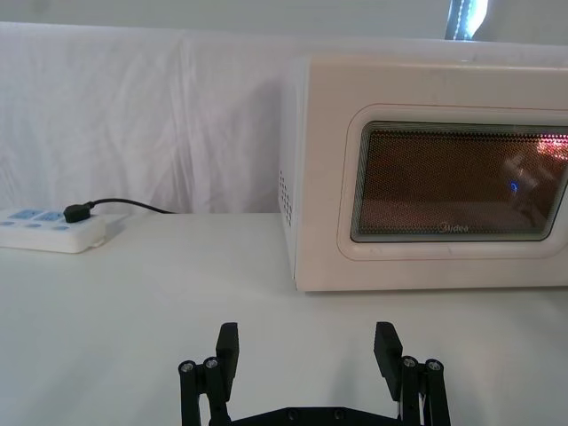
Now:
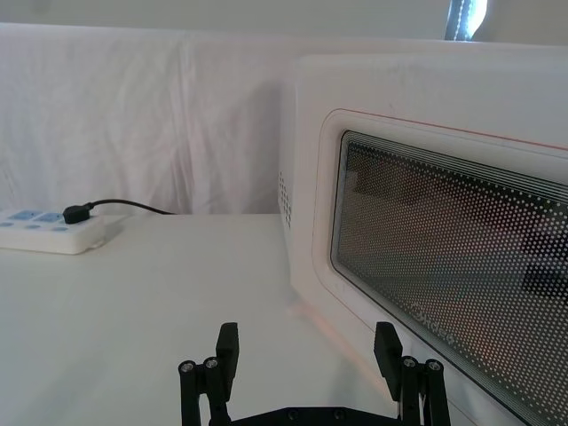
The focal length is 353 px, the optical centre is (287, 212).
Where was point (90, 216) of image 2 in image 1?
[90, 216]
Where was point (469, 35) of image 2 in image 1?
[469, 34]
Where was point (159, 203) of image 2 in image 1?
[159, 202]
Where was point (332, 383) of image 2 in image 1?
[334, 381]
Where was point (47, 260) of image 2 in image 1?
[48, 259]
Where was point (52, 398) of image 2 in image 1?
[54, 395]
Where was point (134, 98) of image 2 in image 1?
[134, 98]
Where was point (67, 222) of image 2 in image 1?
[67, 221]
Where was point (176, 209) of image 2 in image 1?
[176, 208]
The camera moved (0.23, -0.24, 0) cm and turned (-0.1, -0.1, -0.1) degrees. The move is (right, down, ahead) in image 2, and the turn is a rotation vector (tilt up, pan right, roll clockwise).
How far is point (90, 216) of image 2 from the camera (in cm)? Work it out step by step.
Match in image 1: (90, 216)
Lens distortion: small
Corrected for the turn = (90, 216) rotated by (0.1, 0.1, 0.1) degrees = (91, 215)
Parallax in x = 91 - 90 = 1 px, too small to triangulate
Depth by eye ≈ 52.0 cm
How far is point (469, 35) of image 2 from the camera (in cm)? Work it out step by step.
Match in image 1: (469, 34)
Lens distortion: small
Corrected for the turn = (469, 34) rotated by (0.1, 0.1, 0.1) degrees = (470, 33)
Parallax in y = 33 - 35 = -2 px, too small to triangulate
Depth by eye ≈ 85.5 cm
